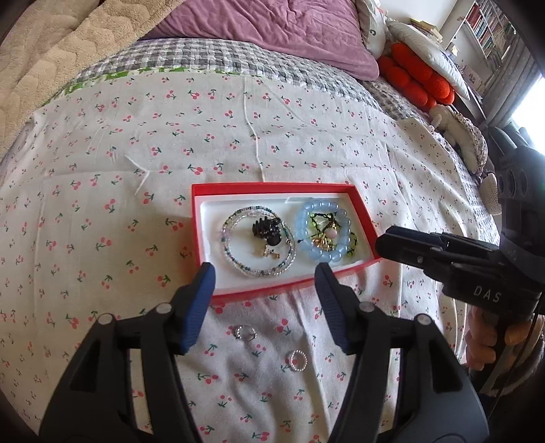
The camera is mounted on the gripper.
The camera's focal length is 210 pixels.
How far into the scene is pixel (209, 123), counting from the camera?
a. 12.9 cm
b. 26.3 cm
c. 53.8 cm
b. 26.3 cm
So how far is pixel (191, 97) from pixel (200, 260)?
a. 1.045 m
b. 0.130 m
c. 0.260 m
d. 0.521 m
c. 0.260 m
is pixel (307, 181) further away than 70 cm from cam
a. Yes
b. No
b. No
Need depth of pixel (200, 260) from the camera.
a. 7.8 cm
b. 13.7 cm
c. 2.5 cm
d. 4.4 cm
b. 13.7 cm
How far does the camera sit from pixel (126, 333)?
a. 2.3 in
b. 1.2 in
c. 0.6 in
a. 2.3 in
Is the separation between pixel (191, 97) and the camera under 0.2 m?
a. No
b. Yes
a. No
